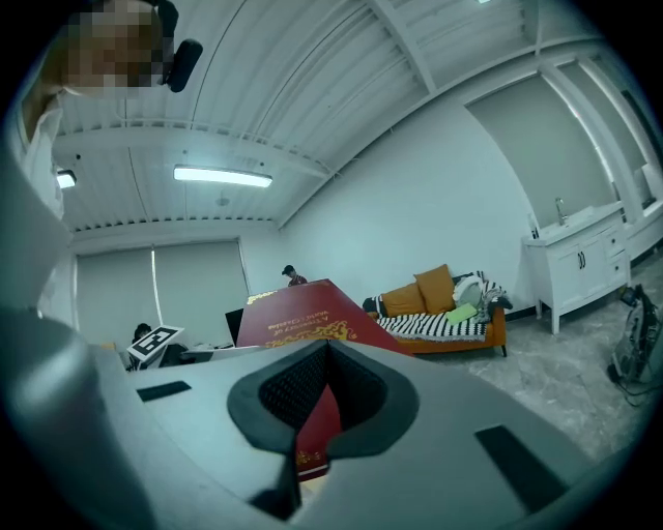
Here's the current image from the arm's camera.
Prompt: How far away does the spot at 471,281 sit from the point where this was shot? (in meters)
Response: 1.137 m

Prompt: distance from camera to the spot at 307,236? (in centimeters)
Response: 326.3 cm

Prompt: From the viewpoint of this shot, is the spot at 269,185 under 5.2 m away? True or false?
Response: True

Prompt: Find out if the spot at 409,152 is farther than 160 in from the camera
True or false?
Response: False

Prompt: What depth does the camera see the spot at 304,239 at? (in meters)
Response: 3.349 m

